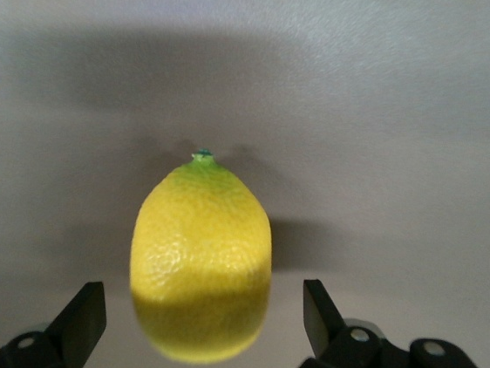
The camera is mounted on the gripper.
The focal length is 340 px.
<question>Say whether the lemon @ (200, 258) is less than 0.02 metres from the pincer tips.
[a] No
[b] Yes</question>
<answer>a</answer>
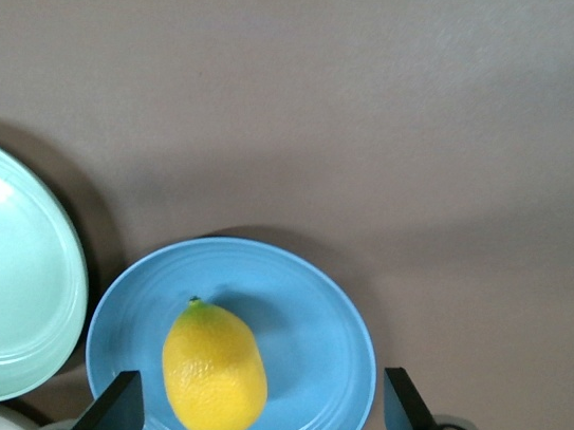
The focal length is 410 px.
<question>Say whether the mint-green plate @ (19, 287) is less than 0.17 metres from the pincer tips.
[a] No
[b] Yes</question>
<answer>a</answer>
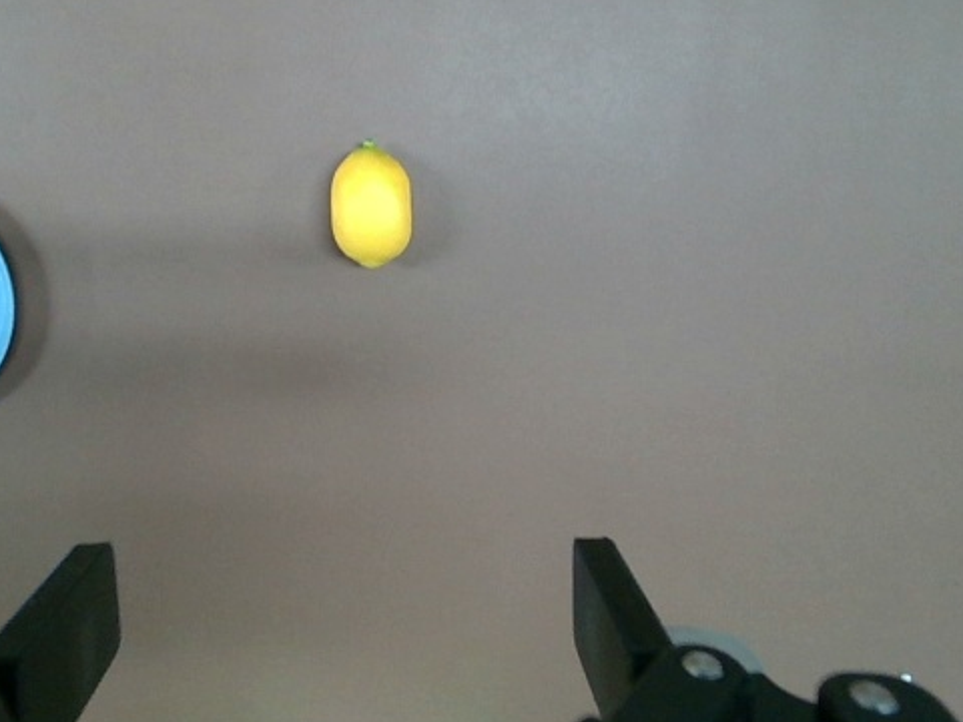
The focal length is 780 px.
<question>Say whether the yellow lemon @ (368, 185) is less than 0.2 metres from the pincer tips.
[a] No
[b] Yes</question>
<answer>a</answer>
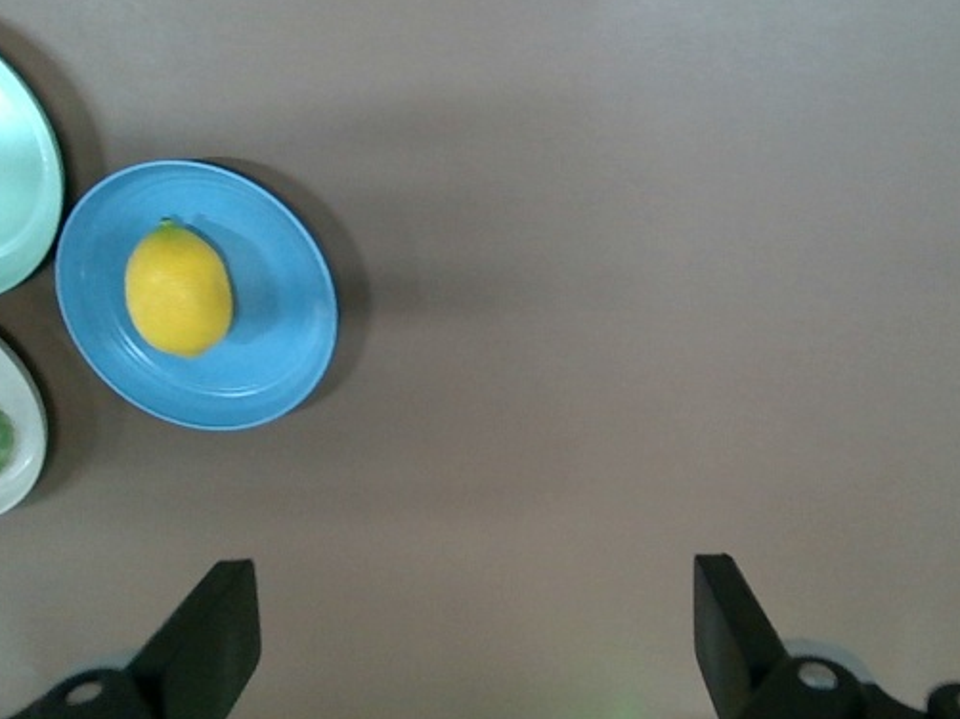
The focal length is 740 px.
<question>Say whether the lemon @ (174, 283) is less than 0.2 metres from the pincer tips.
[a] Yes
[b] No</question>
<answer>b</answer>
